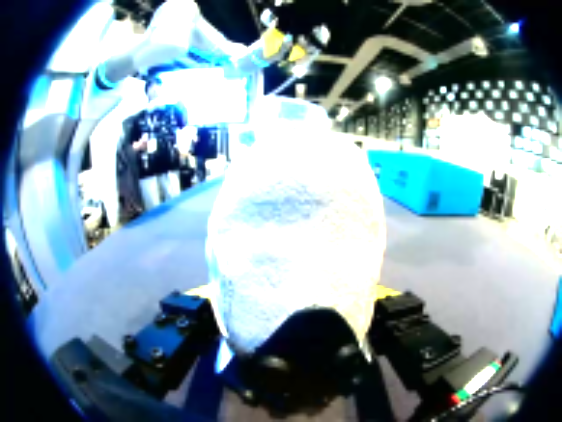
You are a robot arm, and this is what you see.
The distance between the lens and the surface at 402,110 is 479 cm.
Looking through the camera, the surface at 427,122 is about 444 cm away.
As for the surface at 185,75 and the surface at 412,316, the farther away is the surface at 185,75.
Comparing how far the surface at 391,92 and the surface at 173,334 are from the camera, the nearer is the surface at 173,334.
